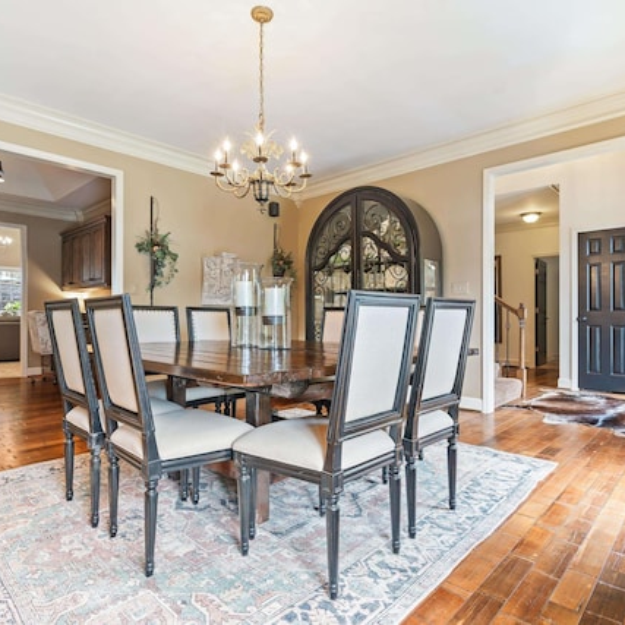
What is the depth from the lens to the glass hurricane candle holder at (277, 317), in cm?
235.2
